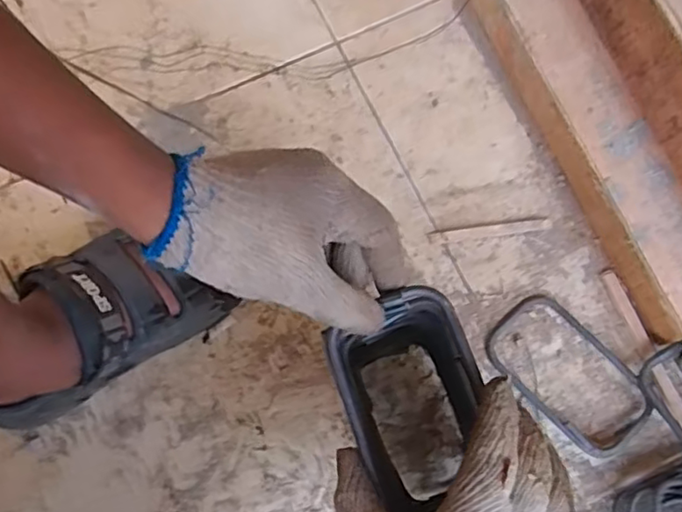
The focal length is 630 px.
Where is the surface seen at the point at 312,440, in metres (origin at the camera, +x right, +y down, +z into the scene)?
(-0.026, 0.164, 0.554)

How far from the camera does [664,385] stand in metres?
0.54

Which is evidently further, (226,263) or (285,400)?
(285,400)

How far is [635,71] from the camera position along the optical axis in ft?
1.73

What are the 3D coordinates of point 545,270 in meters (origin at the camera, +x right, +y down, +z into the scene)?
(0.191, 0.013, 0.582)

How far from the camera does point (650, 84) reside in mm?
518

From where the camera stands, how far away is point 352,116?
638 mm

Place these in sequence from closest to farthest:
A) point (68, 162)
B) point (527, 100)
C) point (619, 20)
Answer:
point (68, 162) → point (619, 20) → point (527, 100)

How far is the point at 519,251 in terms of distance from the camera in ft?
1.93

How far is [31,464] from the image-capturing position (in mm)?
555

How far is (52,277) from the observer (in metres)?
0.51

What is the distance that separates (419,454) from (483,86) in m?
0.36

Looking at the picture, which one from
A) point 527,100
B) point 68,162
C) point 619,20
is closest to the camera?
point 68,162

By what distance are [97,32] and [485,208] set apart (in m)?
0.43

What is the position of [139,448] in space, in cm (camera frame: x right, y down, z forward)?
(-17.7, 17.0, 55.6)

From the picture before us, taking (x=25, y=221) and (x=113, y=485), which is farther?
(x=25, y=221)

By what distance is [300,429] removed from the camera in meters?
0.56

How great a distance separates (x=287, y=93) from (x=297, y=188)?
339mm

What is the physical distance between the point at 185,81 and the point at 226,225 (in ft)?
1.25

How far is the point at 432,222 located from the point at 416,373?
14.4 cm

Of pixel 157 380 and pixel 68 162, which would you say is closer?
pixel 68 162

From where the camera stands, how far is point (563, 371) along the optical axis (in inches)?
21.91

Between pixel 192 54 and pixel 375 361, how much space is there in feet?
1.17
